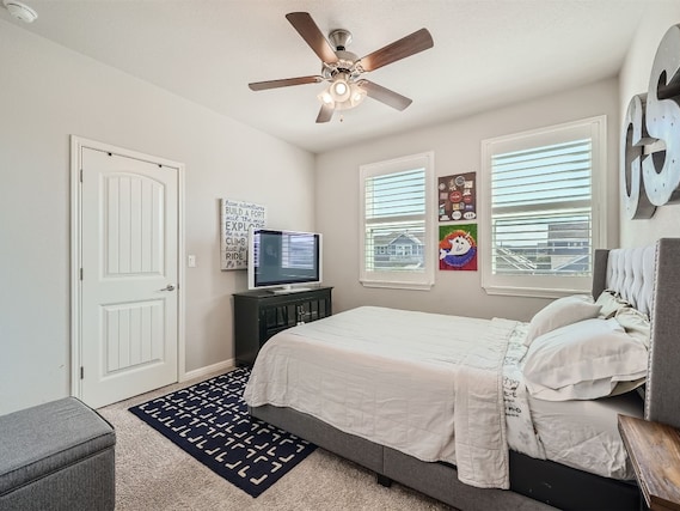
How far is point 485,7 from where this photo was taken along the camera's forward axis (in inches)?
75.9

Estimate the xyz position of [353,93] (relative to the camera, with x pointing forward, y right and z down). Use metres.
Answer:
(2.25, 0.10, -1.17)

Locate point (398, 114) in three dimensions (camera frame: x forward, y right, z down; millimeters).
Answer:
(3337, 636, -1527)

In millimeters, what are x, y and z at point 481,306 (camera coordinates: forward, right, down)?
(3293, 1515, 552)

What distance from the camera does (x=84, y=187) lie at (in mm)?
2468

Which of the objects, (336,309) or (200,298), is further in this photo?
(336,309)

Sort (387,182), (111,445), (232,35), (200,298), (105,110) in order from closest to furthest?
(111,445) < (232,35) < (105,110) < (200,298) < (387,182)

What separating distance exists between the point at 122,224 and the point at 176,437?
1.77 m

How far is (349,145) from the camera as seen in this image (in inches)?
169

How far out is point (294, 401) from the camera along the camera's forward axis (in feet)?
6.35

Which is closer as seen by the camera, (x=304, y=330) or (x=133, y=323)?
(x=304, y=330)

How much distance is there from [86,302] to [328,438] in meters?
2.17

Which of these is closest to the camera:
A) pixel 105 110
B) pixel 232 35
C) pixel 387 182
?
pixel 232 35

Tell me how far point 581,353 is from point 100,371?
3261 millimetres

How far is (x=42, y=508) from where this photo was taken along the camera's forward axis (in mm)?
1128

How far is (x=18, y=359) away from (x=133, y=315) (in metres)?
0.73

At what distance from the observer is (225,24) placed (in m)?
2.08

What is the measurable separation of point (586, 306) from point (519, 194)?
174cm

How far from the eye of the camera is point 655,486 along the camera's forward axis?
2.22 feet

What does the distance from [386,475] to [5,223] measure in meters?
2.89

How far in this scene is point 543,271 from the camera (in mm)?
2974

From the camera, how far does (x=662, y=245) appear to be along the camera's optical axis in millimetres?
988

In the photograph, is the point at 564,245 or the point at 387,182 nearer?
the point at 564,245
